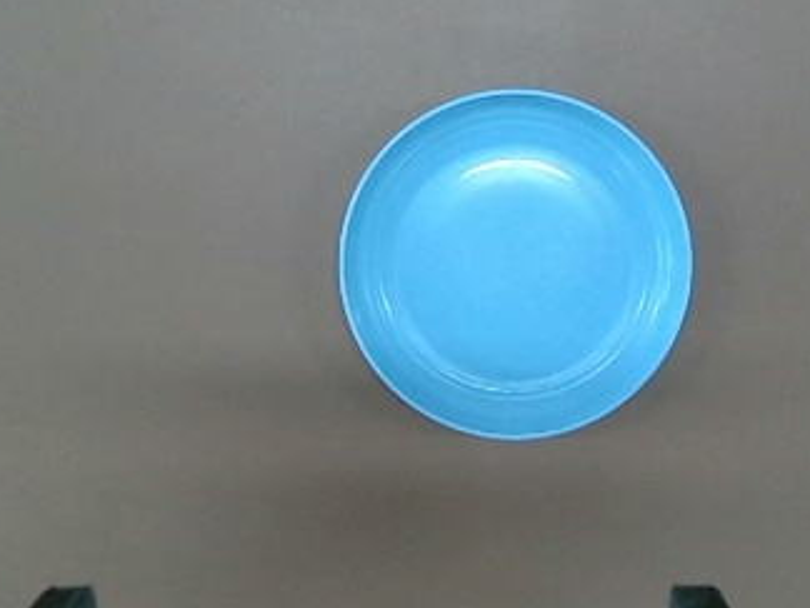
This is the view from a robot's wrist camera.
- Work out how far the blue plate @ column 516, row 261 is from the camera's viewpoint. Report lengths in millimeters.
- 560 millimetres.
- What does the blue plate @ column 516, row 261 measure across, in millimeters?
- 198 millimetres.
